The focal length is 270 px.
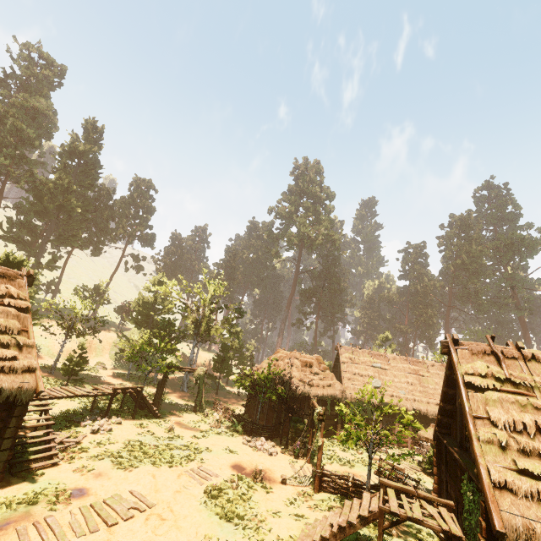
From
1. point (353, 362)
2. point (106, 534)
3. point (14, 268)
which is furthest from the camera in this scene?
point (353, 362)

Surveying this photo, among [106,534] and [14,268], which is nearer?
[106,534]

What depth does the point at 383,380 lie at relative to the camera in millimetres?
26484

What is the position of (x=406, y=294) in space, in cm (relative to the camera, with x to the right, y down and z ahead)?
(3476, 617, 6931)

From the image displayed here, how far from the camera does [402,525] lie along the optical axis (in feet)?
38.3

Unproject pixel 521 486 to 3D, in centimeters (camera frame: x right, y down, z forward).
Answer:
(613, 529, 662)

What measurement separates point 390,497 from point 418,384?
20544 mm

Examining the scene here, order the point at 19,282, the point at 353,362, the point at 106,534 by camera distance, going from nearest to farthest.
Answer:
the point at 106,534 < the point at 19,282 < the point at 353,362

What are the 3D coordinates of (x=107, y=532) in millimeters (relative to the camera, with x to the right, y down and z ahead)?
(-5146, 8301, 8555)

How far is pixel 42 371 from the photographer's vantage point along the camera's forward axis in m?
24.9

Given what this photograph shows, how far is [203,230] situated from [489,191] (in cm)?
7430

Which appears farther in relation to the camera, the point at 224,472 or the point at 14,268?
the point at 14,268

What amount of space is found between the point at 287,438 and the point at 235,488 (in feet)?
27.0

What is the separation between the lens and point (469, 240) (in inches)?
2406

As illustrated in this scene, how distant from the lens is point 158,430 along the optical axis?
17547 mm

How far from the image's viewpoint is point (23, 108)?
40.2 meters

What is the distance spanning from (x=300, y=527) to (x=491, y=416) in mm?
7865

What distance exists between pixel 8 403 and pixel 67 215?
41.9 meters

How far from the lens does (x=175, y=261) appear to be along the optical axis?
62.8 m

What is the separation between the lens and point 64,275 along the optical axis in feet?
225

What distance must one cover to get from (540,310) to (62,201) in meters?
109

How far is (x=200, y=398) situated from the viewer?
2411 centimetres
